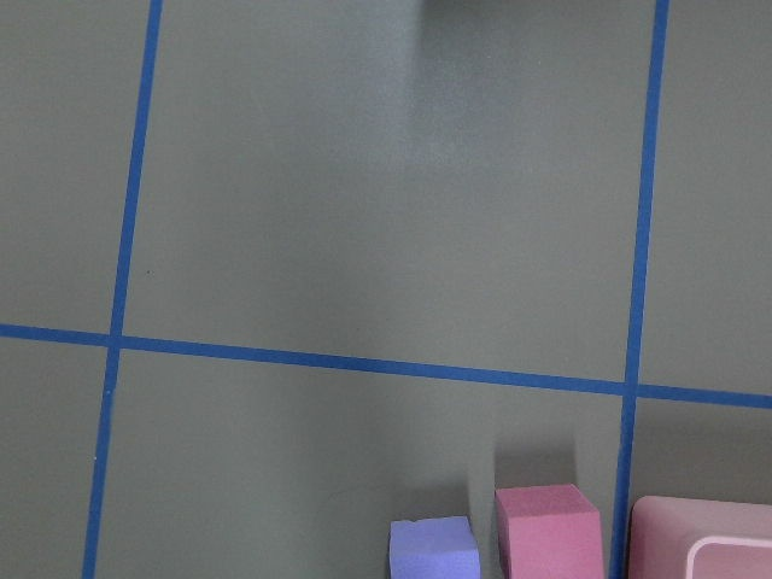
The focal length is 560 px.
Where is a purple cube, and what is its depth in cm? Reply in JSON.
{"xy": [434, 549], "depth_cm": 37.4}
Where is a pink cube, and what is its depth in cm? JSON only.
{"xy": [549, 531], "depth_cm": 36.3}
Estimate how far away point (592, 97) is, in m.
0.433
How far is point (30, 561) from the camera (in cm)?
43.8
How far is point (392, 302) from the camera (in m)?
0.434
